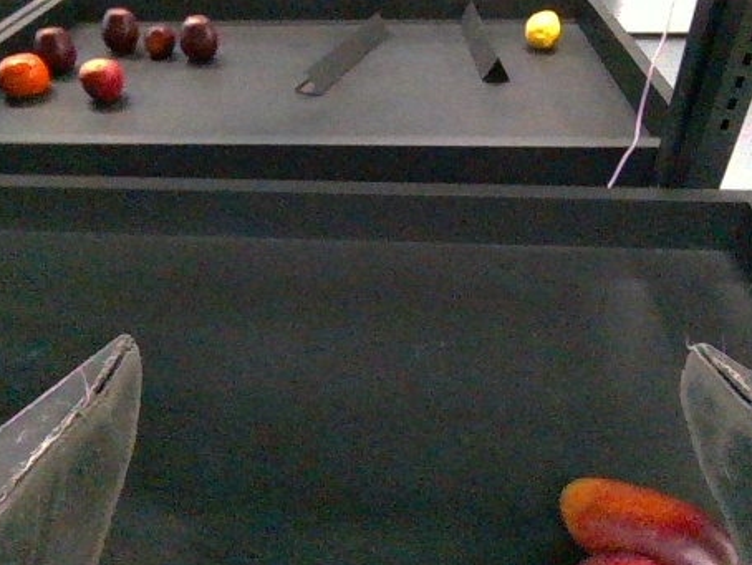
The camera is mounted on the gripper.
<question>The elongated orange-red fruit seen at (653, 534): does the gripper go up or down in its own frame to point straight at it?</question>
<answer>Down</answer>
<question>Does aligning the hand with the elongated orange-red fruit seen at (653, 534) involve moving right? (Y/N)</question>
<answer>Y</answer>
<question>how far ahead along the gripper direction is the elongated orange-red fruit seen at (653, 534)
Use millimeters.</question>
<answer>Roughly 198 mm</answer>
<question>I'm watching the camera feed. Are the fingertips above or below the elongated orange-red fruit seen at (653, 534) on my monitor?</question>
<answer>Above</answer>
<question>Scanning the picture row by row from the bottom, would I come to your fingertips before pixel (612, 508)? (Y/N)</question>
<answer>N</answer>
